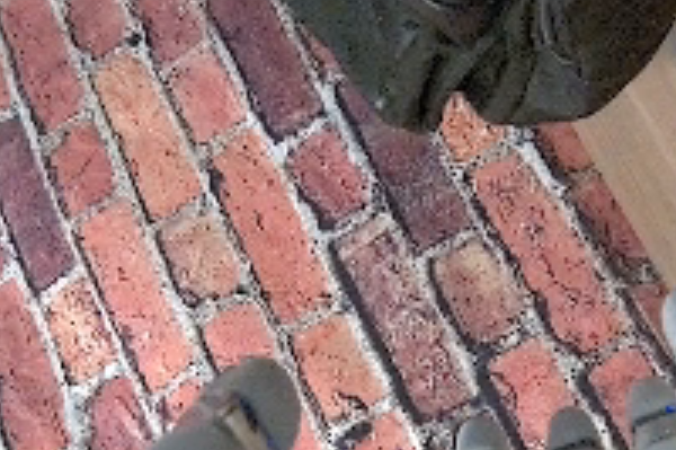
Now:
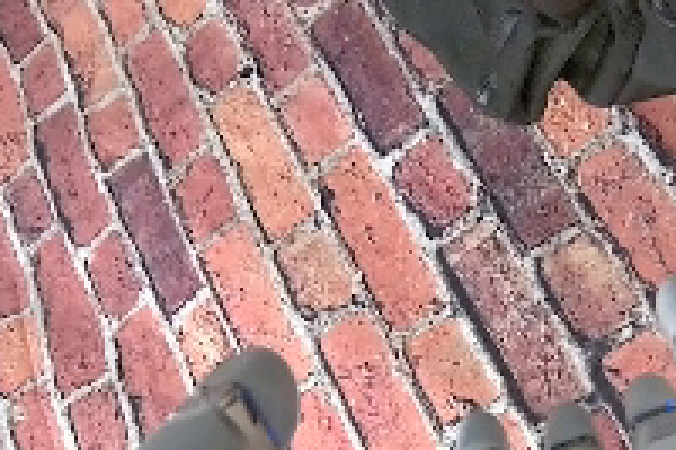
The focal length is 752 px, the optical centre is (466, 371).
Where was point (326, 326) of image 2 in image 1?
[209, 314]
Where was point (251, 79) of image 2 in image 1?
[139, 48]
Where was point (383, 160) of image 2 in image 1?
[277, 146]
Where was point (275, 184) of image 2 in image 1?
[160, 161]
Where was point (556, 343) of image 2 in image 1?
[444, 345]
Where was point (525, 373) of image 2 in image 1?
[412, 373]
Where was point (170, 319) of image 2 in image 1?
[39, 296]
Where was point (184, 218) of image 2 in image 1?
[58, 189]
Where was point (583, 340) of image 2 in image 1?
[470, 343]
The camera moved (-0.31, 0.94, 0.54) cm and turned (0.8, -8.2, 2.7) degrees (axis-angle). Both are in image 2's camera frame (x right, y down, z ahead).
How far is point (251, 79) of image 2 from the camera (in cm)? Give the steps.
In image 1: (139, 48)
Lens distortion: small, but non-square pixels can throw off triangulation
Depth by eye ≈ 80.9 cm
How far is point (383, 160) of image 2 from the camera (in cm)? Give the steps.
In image 1: (277, 146)
Lens distortion: small, but non-square pixels can throw off triangulation
Depth by eye ≈ 73.0 cm
